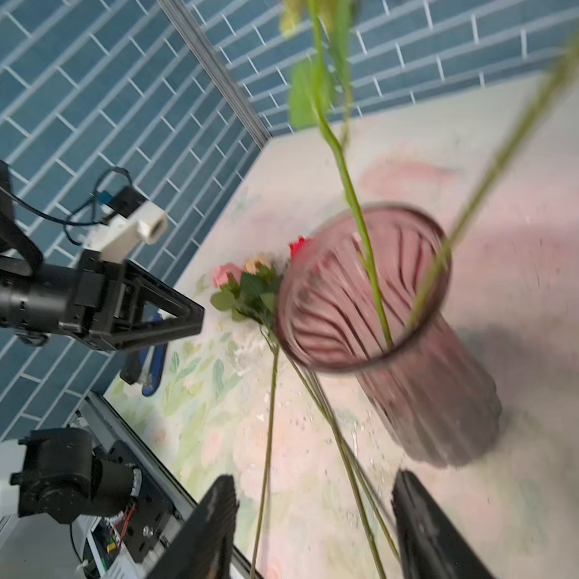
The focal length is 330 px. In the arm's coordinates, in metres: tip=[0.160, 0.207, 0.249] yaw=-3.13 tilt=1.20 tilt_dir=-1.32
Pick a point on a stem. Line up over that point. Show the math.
Stem: at (271, 413)
Where the gripper would land: (469, 543)
Gap right in the image ≈ -0.201 m
Gap up in the image ≈ 0.137 m
Image right, in the arm's axes = (cos(yaw), sin(yaw)) = (cos(-3.13), sin(-3.13)) = (-1.000, -0.012)
Image up, in the arm's axes = (-sin(yaw), cos(yaw)) = (0.012, -1.000)
Move = gap right × image right + gap up × image up = -0.201 × (-1.000, -0.012) + 0.137 × (0.012, -1.000) = (0.203, -0.135) m
Goal = tip + move = (0.160, 0.207) + (0.203, -0.135) = (0.363, 0.072) m
Length of the move = √(0.203² + (-0.135)²) = 0.244 m
Lined up already (within 0.02 m)? 0.244 ≥ 0.02, so no
